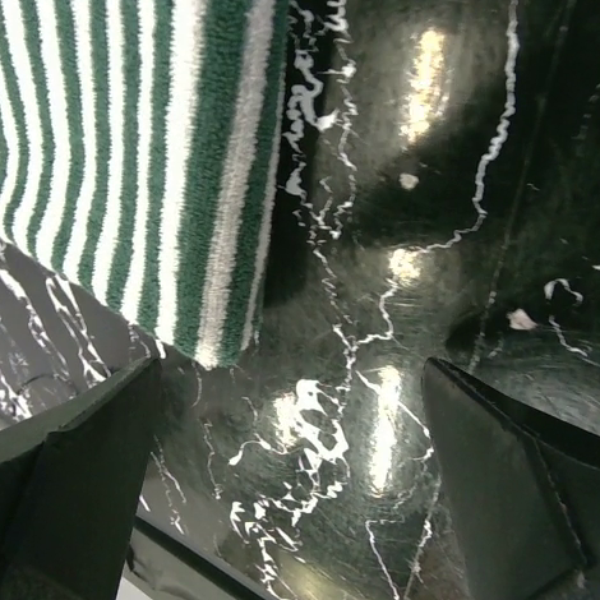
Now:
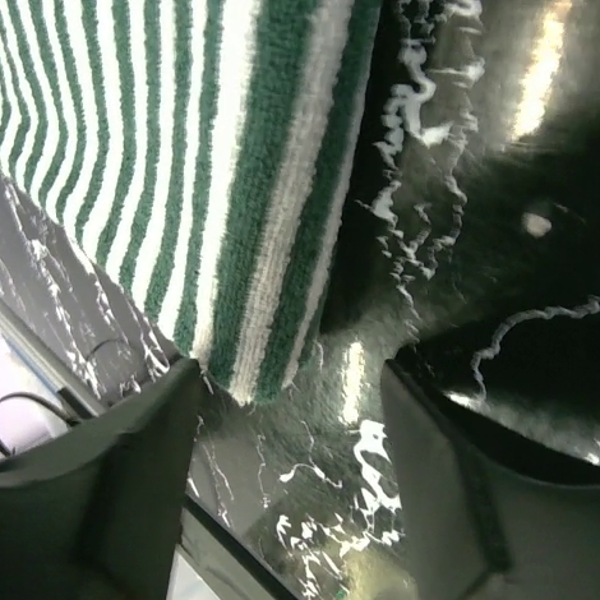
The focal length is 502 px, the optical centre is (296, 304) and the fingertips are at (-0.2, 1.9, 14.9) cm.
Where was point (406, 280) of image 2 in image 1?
[319, 244]
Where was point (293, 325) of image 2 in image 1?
[247, 285]
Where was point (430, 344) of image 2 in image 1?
[345, 296]
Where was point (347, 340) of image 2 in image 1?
[276, 310]
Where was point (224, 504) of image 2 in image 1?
[176, 511]
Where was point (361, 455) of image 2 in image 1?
[301, 415]
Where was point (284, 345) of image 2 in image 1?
[241, 304]
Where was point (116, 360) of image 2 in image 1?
[53, 385]
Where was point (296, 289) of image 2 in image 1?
[248, 249]
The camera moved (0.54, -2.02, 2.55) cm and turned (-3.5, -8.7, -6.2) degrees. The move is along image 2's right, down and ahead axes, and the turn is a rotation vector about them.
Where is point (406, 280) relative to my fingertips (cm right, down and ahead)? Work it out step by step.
Match in image 1: (319, 244)
Lens distortion: small
Corrected for the turn = (319, 244) rotated by (3.5, 8.7, 6.2) degrees = (405, 218)
Disparity in y = 218 - 280 = -62 px
Pixels from centre = 218 - 304 = -86 px
Depth = (focal length · move down - pixels from centre · move ahead) / disparity = (502 · (-2.02) - (-86) · 2.55) / (-62) = (-1014.04 - (-219.3)) / (-62) = -794.74 / (-62) = 12.8 cm
Right of the camera = (x - centre x) · depth / focal length = (406 - 296) · 12.8 / 502 = 2.8 cm
Down from the camera = (y - centre y) · depth / focal length = (280 - 304) · 12.8 / 502 = -0.6 cm
Offset = (right, down, depth) - fingertips = (2.8, -0.6, 12.8) - (-0.2, 1.9, 14.9) = (3.0, -2.5, -2.1) cm
Between the fingers? no
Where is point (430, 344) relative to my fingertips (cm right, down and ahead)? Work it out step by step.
Match in image 1: (345, 296)
Lens distortion: small
Corrected for the turn = (345, 296) rotated by (3.5, 8.7, 6.2) degrees = (426, 274)
Disparity in y = 274 - 344 = -70 px
Pixels from centre = 274 - 304 = -30 px
Depth = (focal length · move down - pixels from centre · move ahead) / disparity = (502 · (-2.02) - (-30) · 2.55) / (-70) = (-1014.04 - (-76.5)) / (-70) = -937.54 / (-70) = 13.4 cm
Right of the camera = (x - centre x) · depth / focal length = (430 - 296) · 13.4 / 502 = 3.6 cm
Down from the camera = (y - centre y) · depth / focal length = (344 - 304) · 13.4 / 502 = 1.1 cm
Offset = (right, down, depth) - fingertips = (3.6, 1.1, 13.4) - (-0.2, 1.9, 14.9) = (3.8, -0.8, -1.5) cm
Between the fingers? maybe
